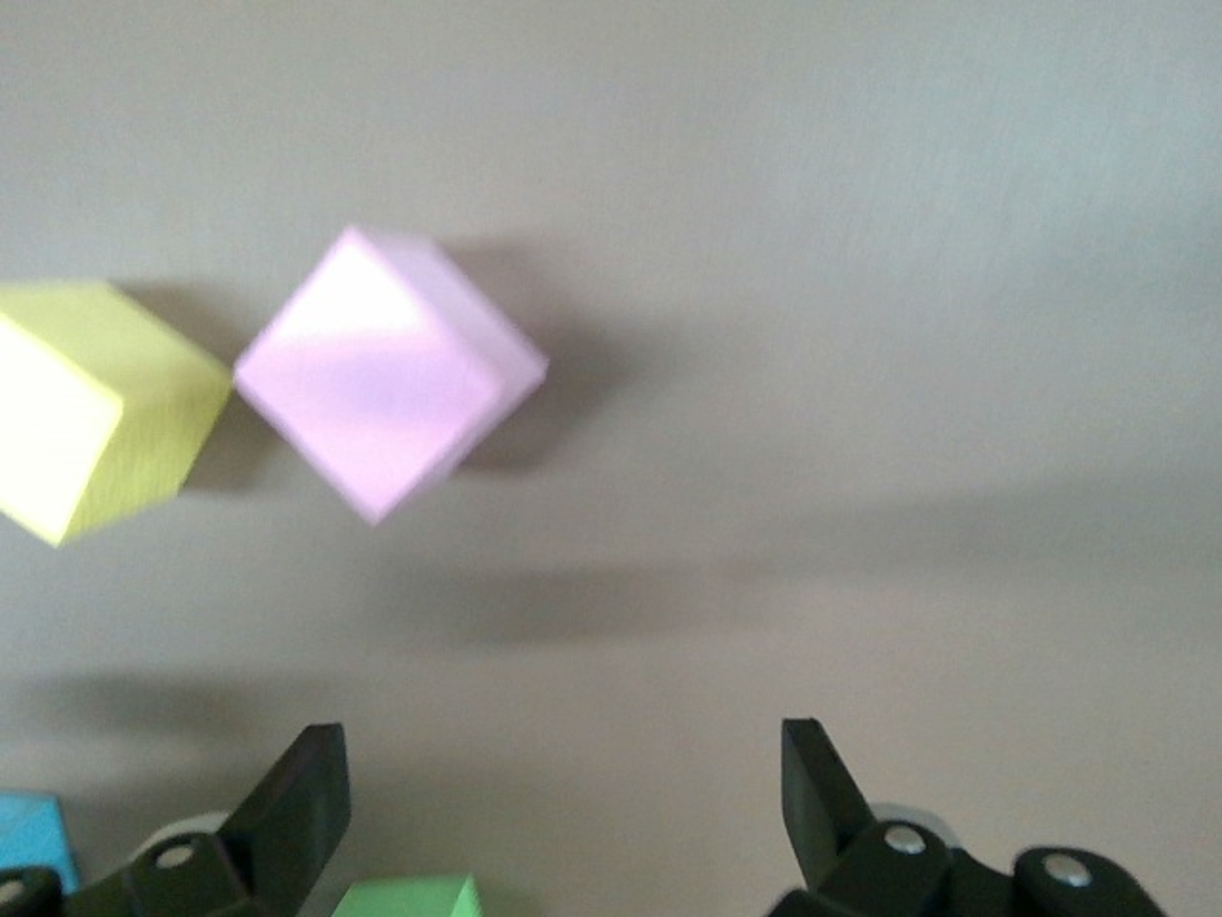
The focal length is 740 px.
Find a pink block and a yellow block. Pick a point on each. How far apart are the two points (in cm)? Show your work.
Pink block: at (388, 367), depth ≈ 21.5 cm
Yellow block: at (111, 402), depth ≈ 23.1 cm
Offset in the image plane ≈ 9.3 cm
Depth offset = 23.1 - 21.5 = 1.6 cm
Distance = √(offset in the image plane² + depth offset²) = √(9.3² + 1.6²) = 9.4 cm
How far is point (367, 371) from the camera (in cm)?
21.6
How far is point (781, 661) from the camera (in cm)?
28.7
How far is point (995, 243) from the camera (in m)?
0.240
